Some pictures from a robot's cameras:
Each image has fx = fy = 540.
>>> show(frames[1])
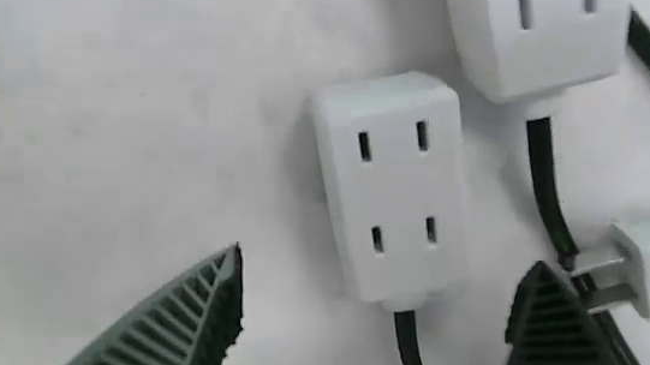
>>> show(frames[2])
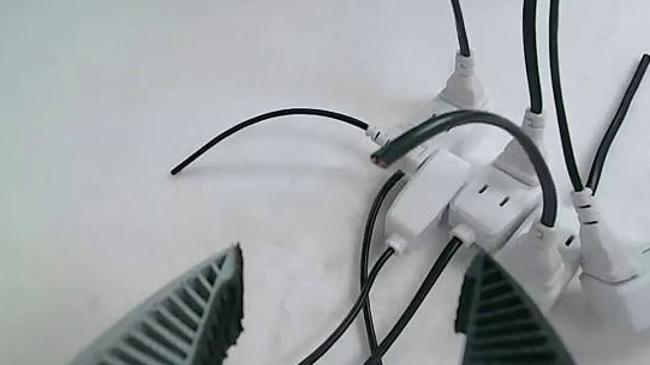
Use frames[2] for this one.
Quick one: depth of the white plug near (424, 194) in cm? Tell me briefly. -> 24.0 centimeters, roughly.
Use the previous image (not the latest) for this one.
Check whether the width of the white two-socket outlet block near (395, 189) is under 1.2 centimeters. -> no
